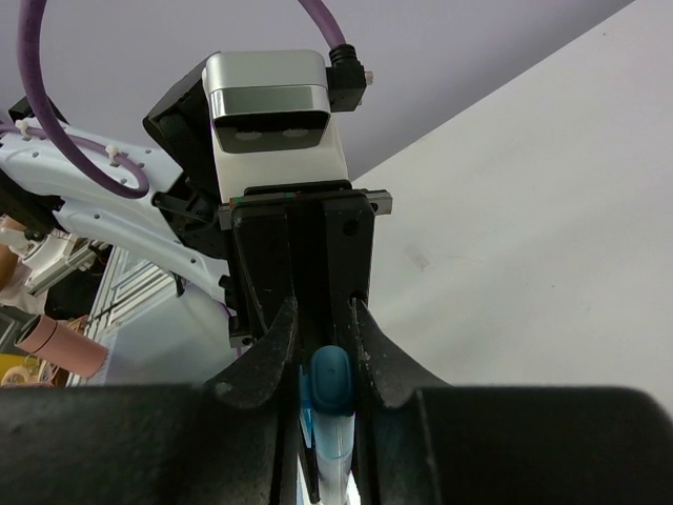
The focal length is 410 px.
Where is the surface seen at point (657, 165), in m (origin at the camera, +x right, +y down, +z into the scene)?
(0.331, -0.090, 0.416)

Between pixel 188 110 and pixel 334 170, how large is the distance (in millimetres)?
93

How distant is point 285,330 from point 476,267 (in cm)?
38.8

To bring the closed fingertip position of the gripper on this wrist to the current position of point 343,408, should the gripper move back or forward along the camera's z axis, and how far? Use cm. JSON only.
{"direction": "back", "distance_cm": 3.0}

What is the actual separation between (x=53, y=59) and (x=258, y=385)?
67.9 centimetres

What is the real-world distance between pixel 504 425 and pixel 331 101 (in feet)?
0.47

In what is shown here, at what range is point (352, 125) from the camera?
69.7cm

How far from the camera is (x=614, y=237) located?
396 millimetres

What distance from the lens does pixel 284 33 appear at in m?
0.59

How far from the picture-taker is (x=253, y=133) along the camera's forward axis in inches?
6.04

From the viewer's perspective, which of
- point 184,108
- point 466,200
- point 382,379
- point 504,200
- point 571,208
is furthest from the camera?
point 466,200

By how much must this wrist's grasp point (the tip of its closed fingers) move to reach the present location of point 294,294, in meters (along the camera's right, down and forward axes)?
(-0.015, -0.003, 0.029)

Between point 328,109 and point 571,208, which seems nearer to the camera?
point 328,109

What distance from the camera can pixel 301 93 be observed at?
0.14 m

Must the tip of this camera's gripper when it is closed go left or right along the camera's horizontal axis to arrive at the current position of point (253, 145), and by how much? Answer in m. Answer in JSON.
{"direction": "left", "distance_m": 0.031}

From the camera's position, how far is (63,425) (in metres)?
0.03

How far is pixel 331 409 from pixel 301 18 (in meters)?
0.59

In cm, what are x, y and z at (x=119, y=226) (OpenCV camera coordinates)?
(-22.0, -2.7, 41.8)

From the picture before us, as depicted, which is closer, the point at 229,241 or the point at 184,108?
the point at 229,241

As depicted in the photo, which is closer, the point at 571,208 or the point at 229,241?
the point at 229,241

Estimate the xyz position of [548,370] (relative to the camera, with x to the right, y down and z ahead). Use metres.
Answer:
(0.187, 0.102, 0.356)

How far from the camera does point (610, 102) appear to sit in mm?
500

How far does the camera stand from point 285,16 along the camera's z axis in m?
0.57

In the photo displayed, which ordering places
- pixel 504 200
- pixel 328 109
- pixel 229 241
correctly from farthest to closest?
1. pixel 504 200
2. pixel 229 241
3. pixel 328 109

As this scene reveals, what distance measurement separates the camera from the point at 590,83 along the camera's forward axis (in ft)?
1.76

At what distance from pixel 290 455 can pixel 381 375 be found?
0.93 inches

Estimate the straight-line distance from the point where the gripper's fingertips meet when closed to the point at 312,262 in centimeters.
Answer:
4.4
